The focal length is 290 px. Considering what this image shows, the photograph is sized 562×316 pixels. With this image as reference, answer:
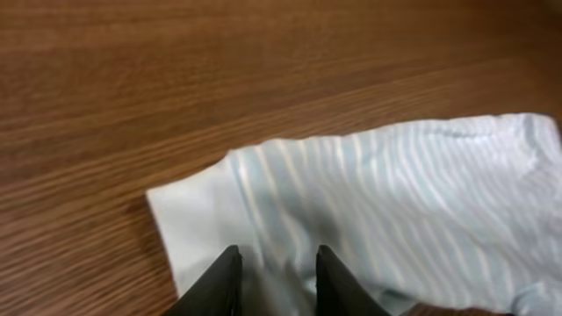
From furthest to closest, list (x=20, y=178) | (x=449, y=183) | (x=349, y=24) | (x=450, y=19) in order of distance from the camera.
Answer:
(x=450, y=19) > (x=349, y=24) > (x=449, y=183) > (x=20, y=178)

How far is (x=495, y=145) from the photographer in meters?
0.208

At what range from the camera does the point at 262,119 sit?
0.470 feet

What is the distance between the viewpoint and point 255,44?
0.165 m

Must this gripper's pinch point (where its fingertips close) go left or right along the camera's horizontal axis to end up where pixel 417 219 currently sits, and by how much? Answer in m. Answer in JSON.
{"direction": "right", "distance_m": 0.073}

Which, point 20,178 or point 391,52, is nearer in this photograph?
point 20,178

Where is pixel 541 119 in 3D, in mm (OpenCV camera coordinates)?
(222, -33, 241)

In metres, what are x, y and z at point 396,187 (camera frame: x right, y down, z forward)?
(0.063, 0.016, 0.156)

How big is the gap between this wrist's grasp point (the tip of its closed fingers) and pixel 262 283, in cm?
2.0

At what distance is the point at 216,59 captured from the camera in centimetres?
14.9

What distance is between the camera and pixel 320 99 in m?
0.166

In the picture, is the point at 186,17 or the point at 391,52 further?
the point at 391,52

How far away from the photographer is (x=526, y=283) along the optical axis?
0.517 feet

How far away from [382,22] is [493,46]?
16.5 cm

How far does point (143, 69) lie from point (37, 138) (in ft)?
0.166

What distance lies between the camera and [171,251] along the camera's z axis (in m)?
0.101

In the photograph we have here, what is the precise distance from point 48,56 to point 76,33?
0.017m

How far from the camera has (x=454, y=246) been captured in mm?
152

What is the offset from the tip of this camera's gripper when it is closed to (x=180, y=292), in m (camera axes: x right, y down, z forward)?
(-0.034, 0.012, 0.001)

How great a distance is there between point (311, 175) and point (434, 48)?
0.195 m

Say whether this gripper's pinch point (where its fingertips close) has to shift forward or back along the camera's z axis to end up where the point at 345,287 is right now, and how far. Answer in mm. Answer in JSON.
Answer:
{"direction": "back", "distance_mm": 29}

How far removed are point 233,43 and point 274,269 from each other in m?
0.120

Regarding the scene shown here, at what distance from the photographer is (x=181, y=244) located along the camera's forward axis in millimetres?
103

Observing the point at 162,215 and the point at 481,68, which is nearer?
the point at 162,215

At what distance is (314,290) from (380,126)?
0.107m

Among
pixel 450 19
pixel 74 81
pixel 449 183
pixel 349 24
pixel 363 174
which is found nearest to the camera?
pixel 74 81

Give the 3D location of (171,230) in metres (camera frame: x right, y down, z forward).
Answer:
(-0.040, 0.026, 0.104)
